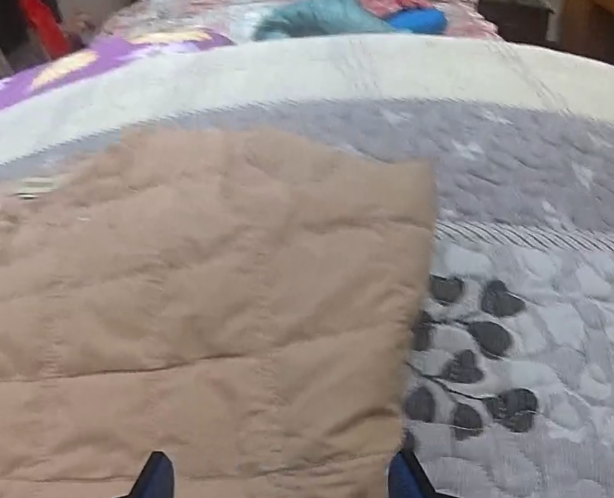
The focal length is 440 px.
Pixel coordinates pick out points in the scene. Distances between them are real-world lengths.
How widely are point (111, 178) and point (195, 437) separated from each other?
221 millimetres

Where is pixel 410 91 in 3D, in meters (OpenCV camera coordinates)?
(0.092, -0.144, 0.369)

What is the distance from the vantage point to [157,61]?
513mm

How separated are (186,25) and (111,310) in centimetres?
179.0

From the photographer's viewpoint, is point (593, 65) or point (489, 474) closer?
point (489, 474)

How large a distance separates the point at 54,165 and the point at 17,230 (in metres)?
0.097

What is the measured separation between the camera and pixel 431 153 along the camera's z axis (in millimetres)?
299

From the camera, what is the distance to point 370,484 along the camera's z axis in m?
0.142

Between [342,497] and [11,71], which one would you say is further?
[11,71]

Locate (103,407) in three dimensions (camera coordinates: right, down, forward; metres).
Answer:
(-0.091, 0.067, 0.170)

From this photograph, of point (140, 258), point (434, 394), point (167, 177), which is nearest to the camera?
point (434, 394)

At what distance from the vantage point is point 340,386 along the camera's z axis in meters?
0.170

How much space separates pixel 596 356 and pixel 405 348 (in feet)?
0.345

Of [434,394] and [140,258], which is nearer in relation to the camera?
[434,394]

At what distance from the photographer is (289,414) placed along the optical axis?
0.163 meters

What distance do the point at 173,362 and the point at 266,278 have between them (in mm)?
60

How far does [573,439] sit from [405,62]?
37.9 centimetres

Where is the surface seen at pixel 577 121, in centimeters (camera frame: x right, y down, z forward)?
(23.8, -12.6, 32.9)

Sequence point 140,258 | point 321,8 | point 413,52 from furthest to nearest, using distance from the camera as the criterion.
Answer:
1. point 321,8
2. point 413,52
3. point 140,258

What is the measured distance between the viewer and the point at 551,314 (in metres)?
0.202

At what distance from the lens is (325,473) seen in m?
0.147

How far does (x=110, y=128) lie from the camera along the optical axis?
39.1 centimetres

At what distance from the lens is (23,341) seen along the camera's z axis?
200 mm
